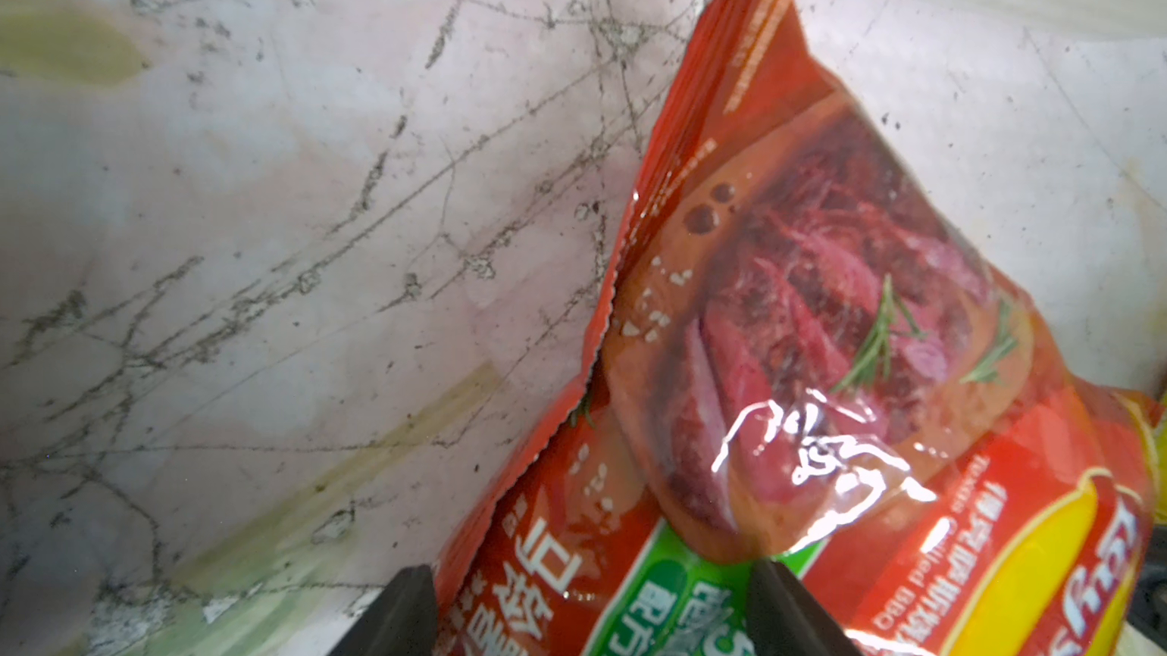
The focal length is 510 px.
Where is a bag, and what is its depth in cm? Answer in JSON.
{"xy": [836, 410], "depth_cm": 9.3}
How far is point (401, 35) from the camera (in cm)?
12.2
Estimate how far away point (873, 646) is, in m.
0.097
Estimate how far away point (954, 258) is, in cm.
10.4
